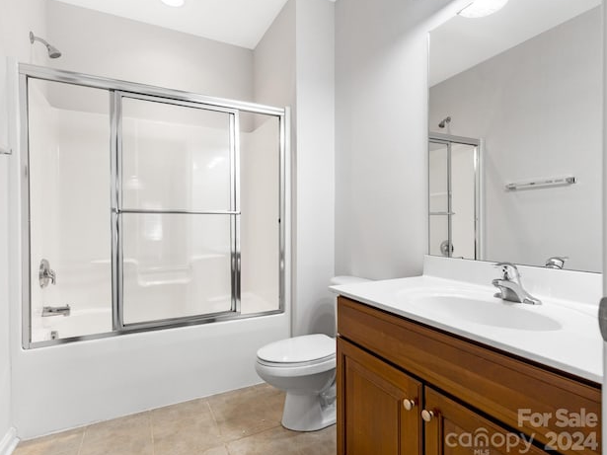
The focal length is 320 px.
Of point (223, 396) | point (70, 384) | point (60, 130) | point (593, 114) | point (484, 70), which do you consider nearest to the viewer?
point (593, 114)

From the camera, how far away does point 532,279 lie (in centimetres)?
117

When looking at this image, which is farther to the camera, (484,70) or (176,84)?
(176,84)

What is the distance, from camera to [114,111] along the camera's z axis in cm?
191

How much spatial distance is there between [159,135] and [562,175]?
2682 millimetres

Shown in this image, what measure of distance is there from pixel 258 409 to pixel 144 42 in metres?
2.97

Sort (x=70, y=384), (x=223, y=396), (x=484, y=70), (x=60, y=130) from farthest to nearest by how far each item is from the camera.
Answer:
(x=60, y=130), (x=223, y=396), (x=70, y=384), (x=484, y=70)

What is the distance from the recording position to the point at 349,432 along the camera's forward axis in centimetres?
126

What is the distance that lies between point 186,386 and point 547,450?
189cm

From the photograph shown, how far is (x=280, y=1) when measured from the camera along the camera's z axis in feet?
7.80

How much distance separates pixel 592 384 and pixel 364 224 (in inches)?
58.9

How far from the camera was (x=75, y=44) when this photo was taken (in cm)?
248

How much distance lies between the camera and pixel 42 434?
1648 mm

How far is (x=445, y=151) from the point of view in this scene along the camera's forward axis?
61.2 inches

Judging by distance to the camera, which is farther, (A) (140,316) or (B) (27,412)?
(A) (140,316)

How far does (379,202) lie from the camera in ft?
6.28

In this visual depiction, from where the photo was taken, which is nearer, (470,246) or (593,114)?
(593,114)

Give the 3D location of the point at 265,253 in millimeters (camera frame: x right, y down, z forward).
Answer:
(-321, 215, 2663)

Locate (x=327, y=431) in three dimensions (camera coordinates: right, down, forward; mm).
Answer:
(127, 1088, 1687)

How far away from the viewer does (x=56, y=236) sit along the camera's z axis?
7.90ft

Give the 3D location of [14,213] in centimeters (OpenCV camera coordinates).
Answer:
(-146, -7, 161)

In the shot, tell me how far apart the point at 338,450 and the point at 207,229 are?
1766mm

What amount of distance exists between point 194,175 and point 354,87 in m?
1.49
